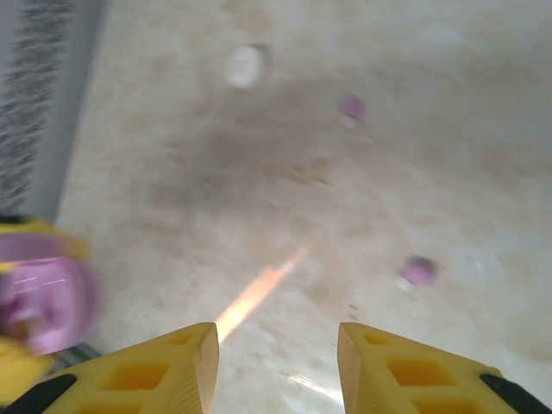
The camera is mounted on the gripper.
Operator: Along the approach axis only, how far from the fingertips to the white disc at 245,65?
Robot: 34.5 centimetres
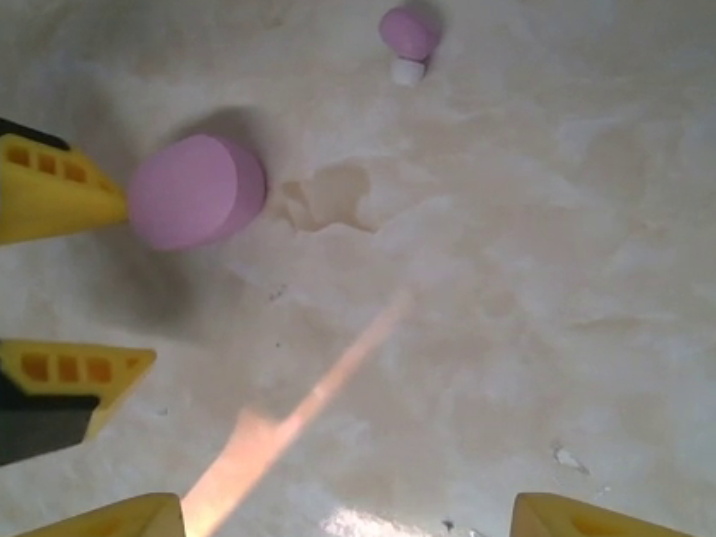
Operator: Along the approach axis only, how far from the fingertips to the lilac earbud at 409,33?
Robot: 17.8 centimetres
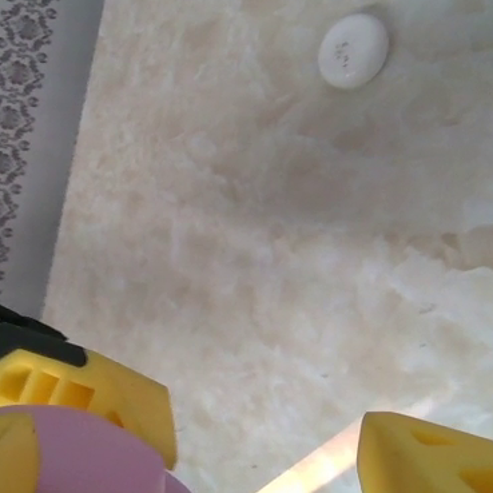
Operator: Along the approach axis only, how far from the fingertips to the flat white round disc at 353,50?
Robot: 29.5 centimetres
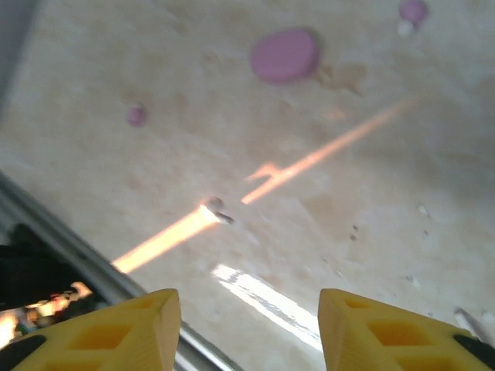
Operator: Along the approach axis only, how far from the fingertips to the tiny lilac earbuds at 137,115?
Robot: 28.8 centimetres
